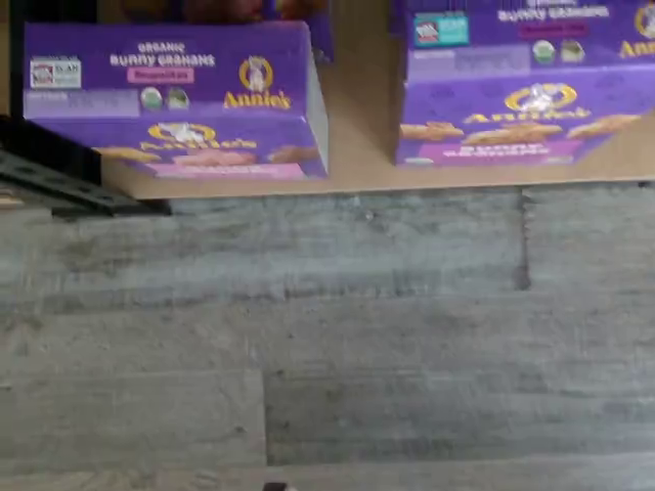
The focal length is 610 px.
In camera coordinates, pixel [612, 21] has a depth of 0.286 metres.
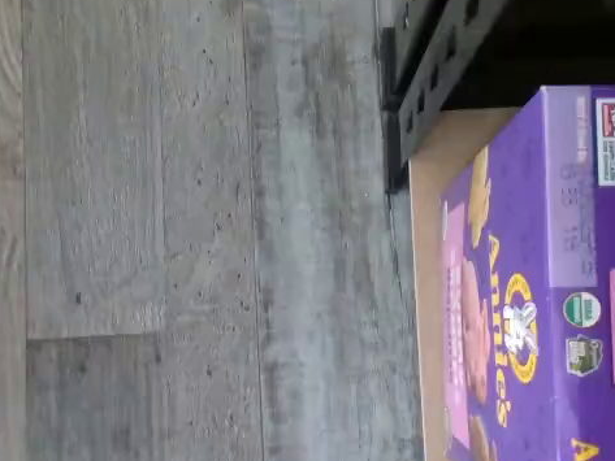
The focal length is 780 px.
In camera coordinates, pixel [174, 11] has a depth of 0.526 metres.
